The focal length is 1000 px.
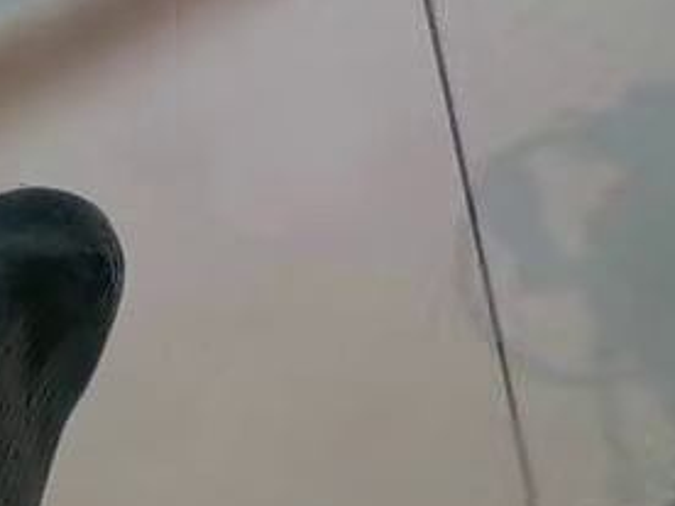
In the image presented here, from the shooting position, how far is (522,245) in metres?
0.501

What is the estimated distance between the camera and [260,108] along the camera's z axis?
365mm

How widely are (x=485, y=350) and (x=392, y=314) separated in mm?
83

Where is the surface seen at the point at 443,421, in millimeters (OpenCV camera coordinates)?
(57, 91, 554)

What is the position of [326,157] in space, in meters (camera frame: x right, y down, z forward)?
(-0.005, -0.038, 0.397)

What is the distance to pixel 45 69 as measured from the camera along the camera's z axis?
1.004 ft

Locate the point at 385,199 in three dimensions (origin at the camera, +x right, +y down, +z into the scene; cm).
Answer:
(2.0, -2.4, 42.8)

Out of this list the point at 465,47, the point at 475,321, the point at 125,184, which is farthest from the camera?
the point at 475,321

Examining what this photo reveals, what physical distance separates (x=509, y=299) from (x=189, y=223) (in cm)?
20.8

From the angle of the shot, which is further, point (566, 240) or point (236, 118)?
point (566, 240)

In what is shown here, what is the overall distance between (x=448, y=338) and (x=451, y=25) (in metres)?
0.179

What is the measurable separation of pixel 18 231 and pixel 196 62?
0.854 ft

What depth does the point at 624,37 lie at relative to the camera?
45.3cm

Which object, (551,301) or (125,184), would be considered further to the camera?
(551,301)

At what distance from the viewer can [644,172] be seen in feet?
1.713

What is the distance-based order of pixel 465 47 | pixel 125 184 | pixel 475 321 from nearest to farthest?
pixel 125 184
pixel 465 47
pixel 475 321

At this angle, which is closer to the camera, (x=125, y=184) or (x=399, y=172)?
(x=125, y=184)

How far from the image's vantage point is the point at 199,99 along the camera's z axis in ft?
1.139

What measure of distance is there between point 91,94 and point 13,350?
0.840 ft

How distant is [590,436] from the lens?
26.13 inches

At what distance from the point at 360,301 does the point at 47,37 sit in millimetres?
206

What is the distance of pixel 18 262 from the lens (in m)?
0.080

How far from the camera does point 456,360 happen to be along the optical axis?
0.526 metres
